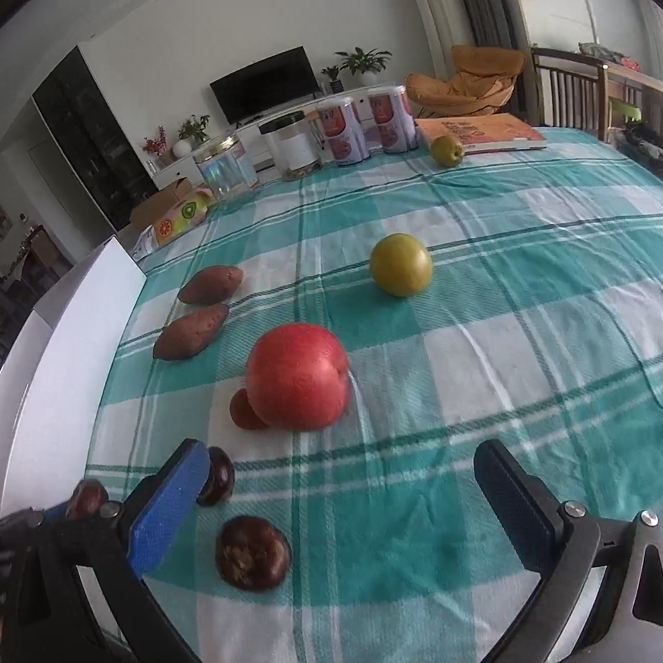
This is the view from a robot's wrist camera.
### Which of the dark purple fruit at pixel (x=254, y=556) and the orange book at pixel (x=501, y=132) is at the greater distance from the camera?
orange book

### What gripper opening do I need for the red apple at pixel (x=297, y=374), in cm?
6.0

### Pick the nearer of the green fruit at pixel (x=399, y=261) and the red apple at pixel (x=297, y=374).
red apple

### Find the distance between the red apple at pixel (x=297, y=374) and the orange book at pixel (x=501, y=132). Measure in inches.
20.6

